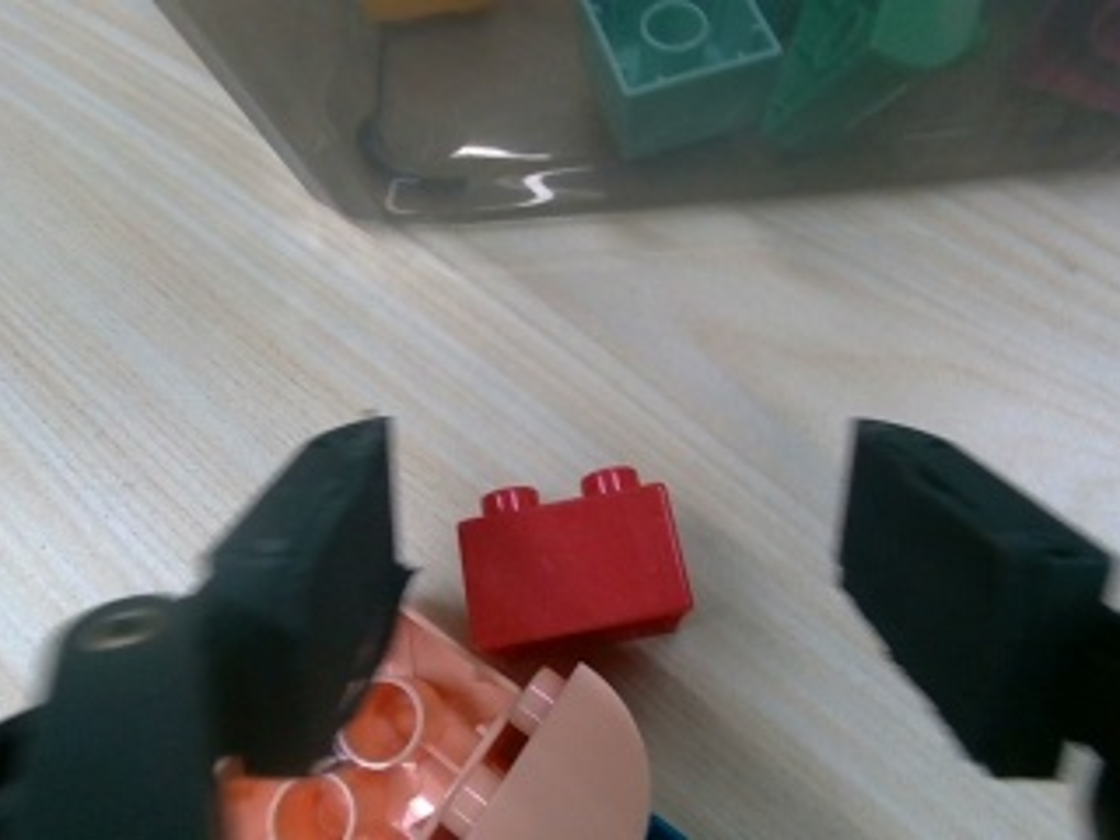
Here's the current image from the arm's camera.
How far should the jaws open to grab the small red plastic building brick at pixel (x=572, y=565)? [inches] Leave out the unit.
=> 0.8
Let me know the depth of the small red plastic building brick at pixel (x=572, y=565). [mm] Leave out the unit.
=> 109
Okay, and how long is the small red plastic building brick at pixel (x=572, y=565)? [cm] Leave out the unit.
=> 3.1
